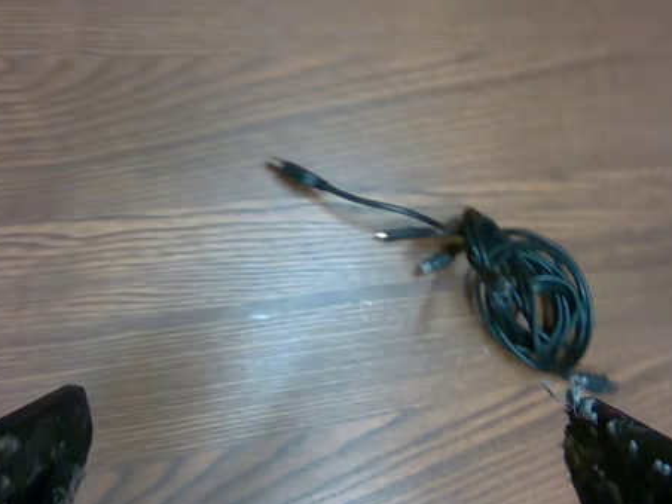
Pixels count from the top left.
Looking down the gripper's axis, the fingertips are behind the small plug at (292,170) by 27 cm.
The lateral offset of the small plug at (292,170) from the gripper fingertips is 3 cm left.
